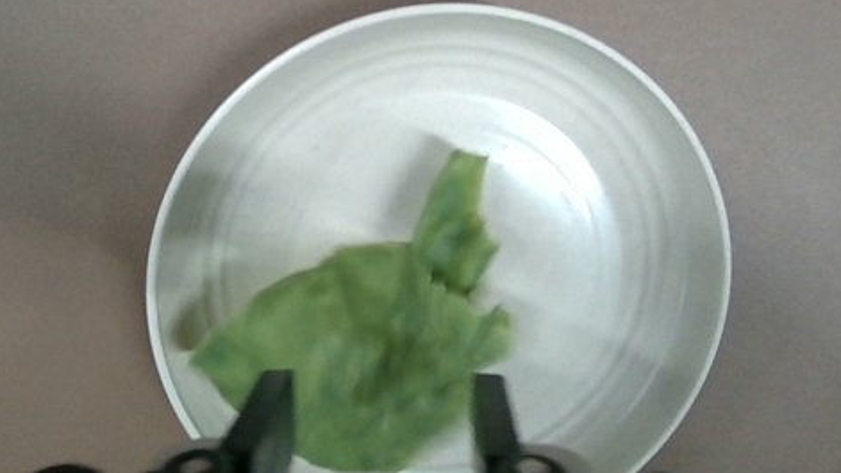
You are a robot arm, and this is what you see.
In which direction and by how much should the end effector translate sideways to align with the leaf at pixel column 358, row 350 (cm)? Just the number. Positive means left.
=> 1.2
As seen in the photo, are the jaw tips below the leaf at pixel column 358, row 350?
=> yes
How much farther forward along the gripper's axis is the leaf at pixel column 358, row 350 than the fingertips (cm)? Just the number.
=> 6.0
